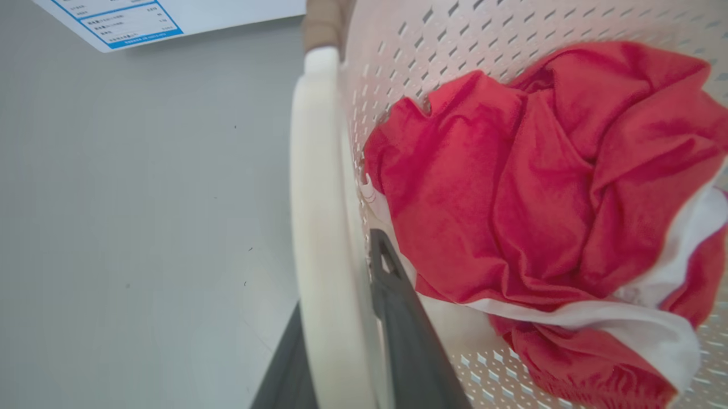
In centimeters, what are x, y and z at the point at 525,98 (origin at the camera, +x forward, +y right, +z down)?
(16.3, 9.5, -7.1)

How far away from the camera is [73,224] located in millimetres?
206

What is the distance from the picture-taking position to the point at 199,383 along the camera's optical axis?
0.705 feet

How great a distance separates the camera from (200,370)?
21.5cm

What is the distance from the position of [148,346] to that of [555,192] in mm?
305

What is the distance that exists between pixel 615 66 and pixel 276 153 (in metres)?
0.227

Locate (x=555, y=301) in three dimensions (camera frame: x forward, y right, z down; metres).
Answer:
(0.148, 0.102, 0.046)

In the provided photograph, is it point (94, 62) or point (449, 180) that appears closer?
point (449, 180)

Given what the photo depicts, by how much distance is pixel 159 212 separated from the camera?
0.213 meters

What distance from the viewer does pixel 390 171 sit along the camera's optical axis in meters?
0.168

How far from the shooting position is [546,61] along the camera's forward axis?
16.1 centimetres

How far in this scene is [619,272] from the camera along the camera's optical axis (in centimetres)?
14.0

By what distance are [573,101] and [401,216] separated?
0.116 m

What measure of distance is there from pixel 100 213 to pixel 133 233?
0.100ft

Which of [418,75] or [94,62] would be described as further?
[94,62]

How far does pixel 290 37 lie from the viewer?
22.2cm

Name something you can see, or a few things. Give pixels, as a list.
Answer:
- blue label (130, 23)
